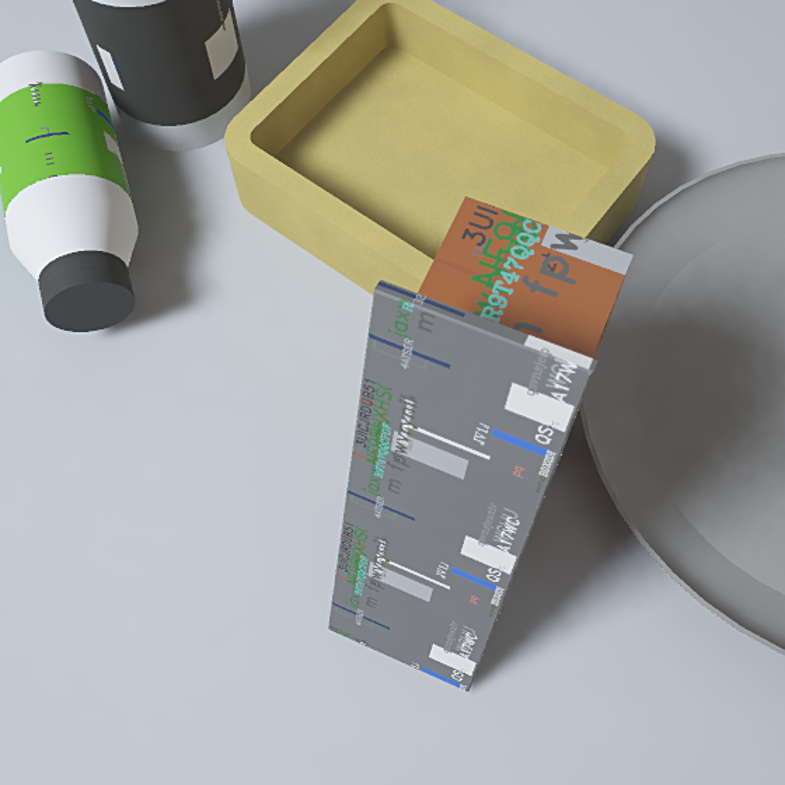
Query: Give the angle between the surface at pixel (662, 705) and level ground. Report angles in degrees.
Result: 0
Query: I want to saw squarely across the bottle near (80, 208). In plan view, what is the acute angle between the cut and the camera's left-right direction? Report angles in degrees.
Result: 15
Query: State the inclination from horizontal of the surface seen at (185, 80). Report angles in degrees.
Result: 90
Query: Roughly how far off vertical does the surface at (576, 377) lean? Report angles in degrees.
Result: 19
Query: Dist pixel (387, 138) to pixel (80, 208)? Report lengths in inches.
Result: 4.7
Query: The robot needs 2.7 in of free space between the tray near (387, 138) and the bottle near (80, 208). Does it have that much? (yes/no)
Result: No
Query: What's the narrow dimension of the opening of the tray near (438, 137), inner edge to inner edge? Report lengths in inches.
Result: 3.3
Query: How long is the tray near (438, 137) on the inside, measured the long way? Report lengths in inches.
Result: 4.3
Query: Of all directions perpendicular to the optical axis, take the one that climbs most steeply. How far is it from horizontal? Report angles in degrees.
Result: 25
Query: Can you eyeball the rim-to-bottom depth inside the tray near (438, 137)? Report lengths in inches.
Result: 0.9
